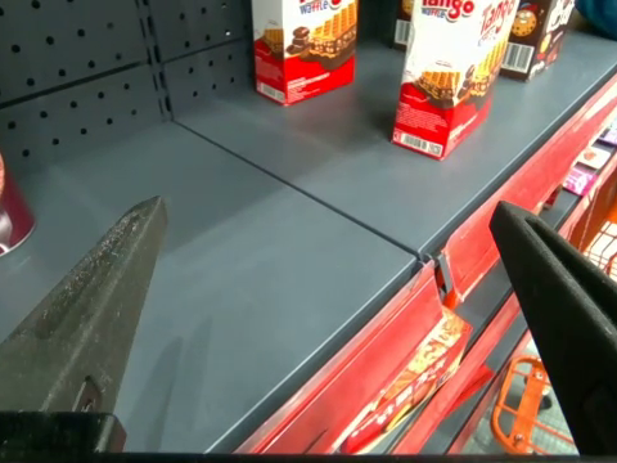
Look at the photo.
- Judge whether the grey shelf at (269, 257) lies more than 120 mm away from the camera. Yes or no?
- yes
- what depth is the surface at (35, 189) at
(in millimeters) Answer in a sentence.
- Looking through the camera, the surface at (35, 189) is about 308 mm away.
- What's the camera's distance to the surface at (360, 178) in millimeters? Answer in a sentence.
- The surface at (360, 178) lies at roughly 327 mm from the camera.
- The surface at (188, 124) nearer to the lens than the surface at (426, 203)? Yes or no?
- no
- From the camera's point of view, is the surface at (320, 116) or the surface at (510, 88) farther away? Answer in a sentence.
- Of the surface at (510, 88) and the surface at (320, 116), the one with the larger depth is the surface at (510, 88).
